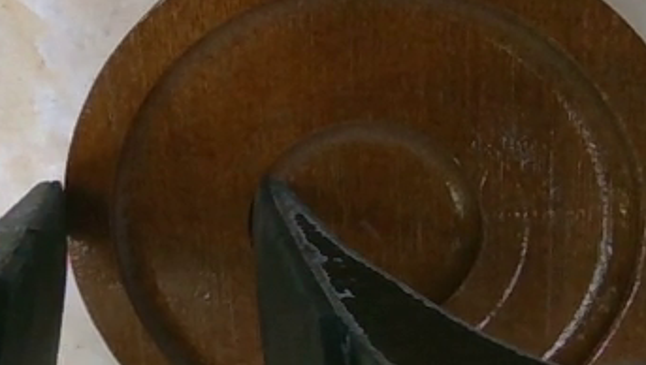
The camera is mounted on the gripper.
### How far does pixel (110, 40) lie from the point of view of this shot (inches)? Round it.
roughly 6 inches

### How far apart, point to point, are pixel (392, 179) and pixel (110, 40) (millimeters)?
roughly 57 millimeters

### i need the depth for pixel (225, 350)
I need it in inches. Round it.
roughly 6 inches

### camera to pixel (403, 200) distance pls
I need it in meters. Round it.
roughly 0.15 meters

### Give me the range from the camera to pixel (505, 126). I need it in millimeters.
roughly 142 millimeters

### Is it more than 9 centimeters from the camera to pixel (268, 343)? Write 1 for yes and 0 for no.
1

